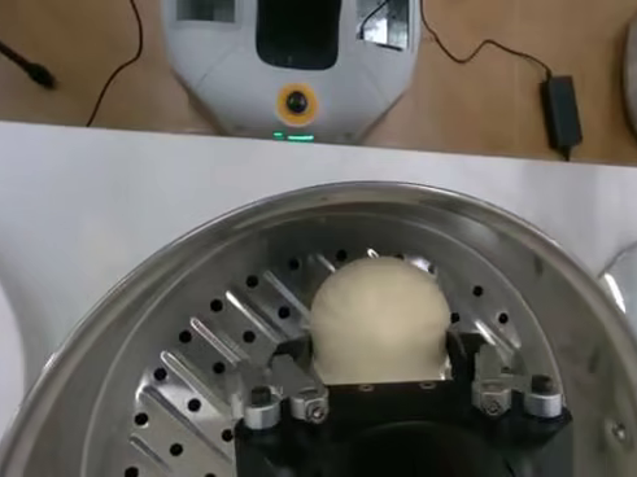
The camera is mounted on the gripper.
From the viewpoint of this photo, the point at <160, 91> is 110.2 cm away.
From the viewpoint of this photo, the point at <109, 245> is 37.3 cm away.
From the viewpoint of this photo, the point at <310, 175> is 39.3 cm away.
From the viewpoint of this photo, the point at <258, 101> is 90.6 cm away.
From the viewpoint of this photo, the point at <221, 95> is 91.5 cm away.
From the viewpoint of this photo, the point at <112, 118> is 109.2 cm away.
